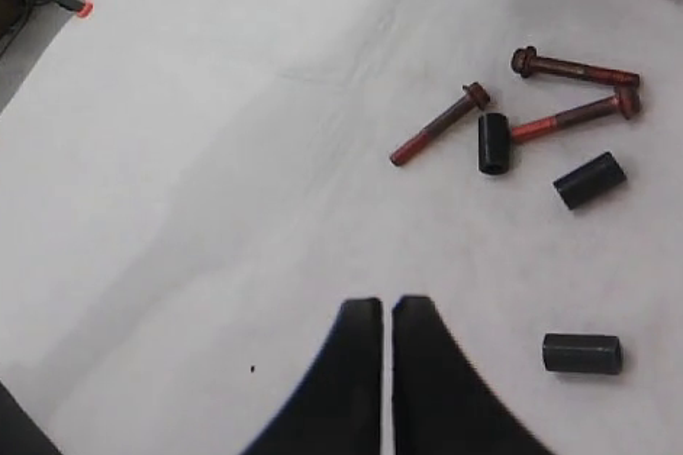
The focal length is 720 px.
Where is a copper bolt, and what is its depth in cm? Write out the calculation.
Pixel: (622, 103)
Edge pixels: (514, 128), (638, 100)
Apparent size = sqrt((638 - 514)**2 + (128 - 100)**2) = 127 px
True size ~ 6.9 cm
Distance = focal length * true size / apparent size = 720 * 6.9 / 127 = 39.1 cm
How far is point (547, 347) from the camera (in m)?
0.342
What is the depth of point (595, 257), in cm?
36.4
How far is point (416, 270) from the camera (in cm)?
41.0
